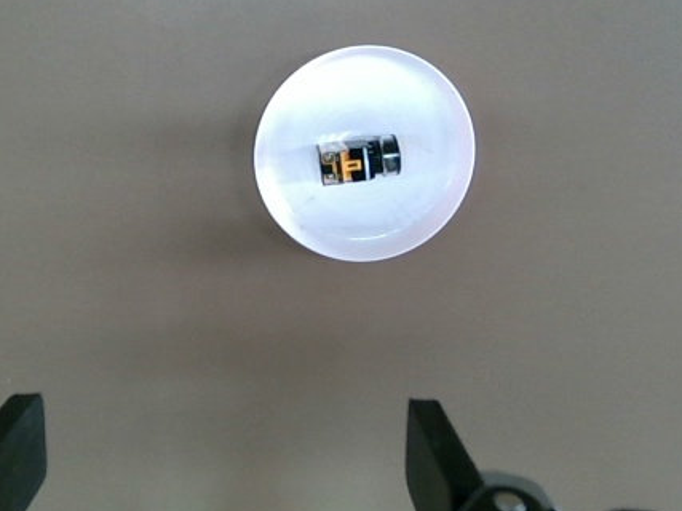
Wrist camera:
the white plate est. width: 185 mm
